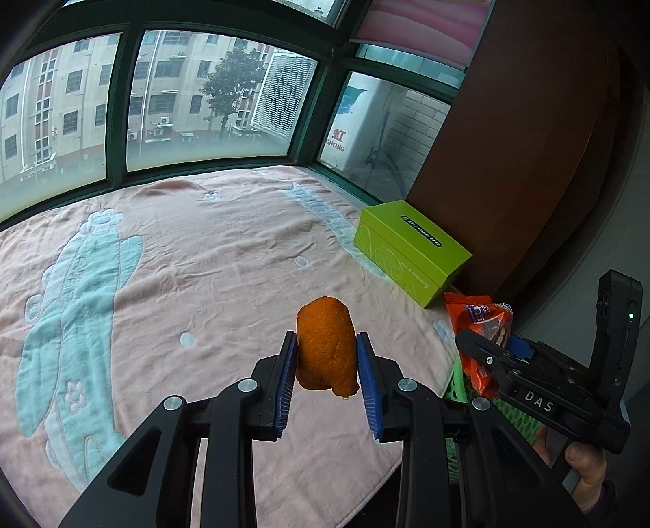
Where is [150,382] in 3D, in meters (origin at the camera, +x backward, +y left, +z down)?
(-0.202, 0.186, 0.113)

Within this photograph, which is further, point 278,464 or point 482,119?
point 482,119

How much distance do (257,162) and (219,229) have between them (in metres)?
0.41

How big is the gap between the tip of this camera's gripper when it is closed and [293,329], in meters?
0.20

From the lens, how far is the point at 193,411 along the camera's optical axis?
0.07 meters

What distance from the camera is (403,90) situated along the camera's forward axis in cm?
88.0

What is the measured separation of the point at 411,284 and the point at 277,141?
0.66m

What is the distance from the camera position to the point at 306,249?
45.9 centimetres

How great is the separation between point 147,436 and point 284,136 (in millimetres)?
893

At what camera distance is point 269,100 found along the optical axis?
61.7 cm

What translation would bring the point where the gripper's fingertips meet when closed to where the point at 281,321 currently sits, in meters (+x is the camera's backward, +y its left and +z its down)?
(-0.194, 0.056, 0.024)

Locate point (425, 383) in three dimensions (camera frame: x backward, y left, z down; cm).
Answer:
(-30.5, -14.0, 14.8)

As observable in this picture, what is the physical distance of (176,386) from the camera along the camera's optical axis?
0.21 metres

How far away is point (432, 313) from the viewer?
1.415ft

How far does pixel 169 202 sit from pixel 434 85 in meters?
0.72

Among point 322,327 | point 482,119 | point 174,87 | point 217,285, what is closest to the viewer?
point 322,327

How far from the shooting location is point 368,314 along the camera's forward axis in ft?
1.25

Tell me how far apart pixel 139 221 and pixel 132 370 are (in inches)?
11.84

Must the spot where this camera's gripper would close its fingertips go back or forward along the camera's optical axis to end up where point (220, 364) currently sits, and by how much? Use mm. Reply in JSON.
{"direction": "forward", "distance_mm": 120}

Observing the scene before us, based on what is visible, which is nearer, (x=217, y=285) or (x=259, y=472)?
(x=259, y=472)

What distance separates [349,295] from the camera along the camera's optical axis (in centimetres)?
40.2

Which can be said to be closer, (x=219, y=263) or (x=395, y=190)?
(x=219, y=263)

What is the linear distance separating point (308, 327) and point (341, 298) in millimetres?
275

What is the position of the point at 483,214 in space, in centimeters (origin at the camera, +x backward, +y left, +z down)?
(-43.6, -33.2, -12.9)

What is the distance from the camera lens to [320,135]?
793 millimetres

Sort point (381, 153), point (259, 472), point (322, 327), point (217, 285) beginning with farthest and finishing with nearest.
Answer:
point (381, 153), point (217, 285), point (259, 472), point (322, 327)

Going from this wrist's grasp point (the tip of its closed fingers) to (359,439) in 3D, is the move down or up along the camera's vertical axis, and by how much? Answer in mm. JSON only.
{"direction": "down", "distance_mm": 143}
